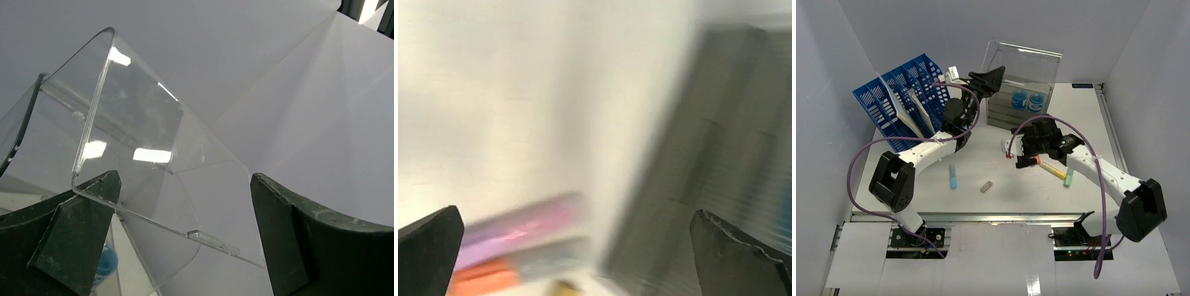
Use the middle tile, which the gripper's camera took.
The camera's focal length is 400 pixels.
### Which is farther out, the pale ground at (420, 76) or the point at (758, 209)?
point at (758, 209)

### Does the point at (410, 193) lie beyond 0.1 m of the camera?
yes

